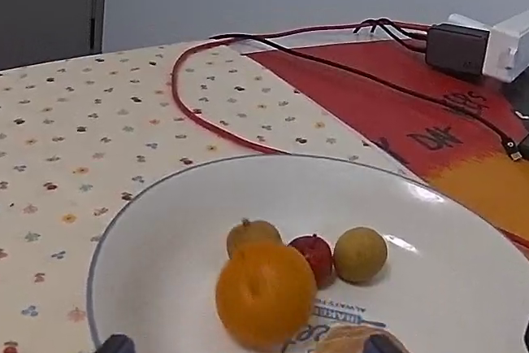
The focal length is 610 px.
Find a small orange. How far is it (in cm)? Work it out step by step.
Position in the image: (266, 290)
Endpoints: (244, 345), (284, 245)
Span in pixels = sqrt((284 - 244)^2 + (345 - 245)^2) = 108 px
Actual span: about 4.4 cm
Depth = focal length * actual span / span in pixels = 610 * 4.4 / 108 = 24.9 cm
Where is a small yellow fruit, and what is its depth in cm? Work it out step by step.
Position in the image: (361, 250)
Endpoints: (360, 227), (360, 284)
Span in pixels = 284 - 227 = 57 px
Actual span: about 2.7 cm
Depth = focal length * actual span / span in pixels = 610 * 2.7 / 57 = 28.9 cm
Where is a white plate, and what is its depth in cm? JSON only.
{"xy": [455, 290], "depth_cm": 28.7}
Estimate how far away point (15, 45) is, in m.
1.786
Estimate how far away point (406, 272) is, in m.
0.299
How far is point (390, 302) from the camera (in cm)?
28.6
